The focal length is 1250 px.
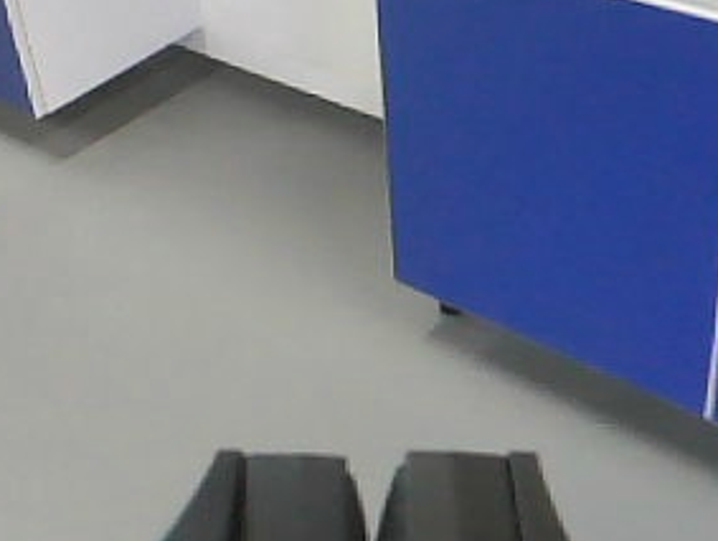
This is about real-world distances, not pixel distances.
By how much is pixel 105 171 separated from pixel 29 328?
36.8 centimetres

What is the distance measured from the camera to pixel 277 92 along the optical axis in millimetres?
1989

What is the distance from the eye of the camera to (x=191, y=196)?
5.735ft

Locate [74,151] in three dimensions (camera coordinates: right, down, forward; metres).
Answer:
(-0.425, -0.179, 1.882)

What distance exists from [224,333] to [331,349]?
0.438 feet

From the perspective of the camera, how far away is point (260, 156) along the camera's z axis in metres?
1.83

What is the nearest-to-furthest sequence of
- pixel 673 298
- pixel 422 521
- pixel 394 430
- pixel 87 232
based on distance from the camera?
pixel 422 521, pixel 673 298, pixel 394 430, pixel 87 232

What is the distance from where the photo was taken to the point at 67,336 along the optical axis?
1513 mm

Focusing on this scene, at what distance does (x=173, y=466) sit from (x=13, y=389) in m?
0.24

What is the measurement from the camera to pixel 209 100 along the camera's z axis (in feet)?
6.52

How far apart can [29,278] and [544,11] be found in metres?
0.85

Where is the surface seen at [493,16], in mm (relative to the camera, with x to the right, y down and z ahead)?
(116, -219, 1072)

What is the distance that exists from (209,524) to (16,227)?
1.68 metres

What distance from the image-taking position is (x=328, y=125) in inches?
74.40

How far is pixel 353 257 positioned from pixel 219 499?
149.2 cm

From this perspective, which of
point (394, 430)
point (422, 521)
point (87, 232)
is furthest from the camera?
point (87, 232)

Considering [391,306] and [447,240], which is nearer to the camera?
[447,240]

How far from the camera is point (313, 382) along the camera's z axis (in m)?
1.41

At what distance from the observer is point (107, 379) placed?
1.44m

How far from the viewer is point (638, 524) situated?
1199 millimetres

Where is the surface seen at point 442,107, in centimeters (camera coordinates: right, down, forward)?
(7.8, -15.2, 116.6)

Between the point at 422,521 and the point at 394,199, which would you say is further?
the point at 394,199
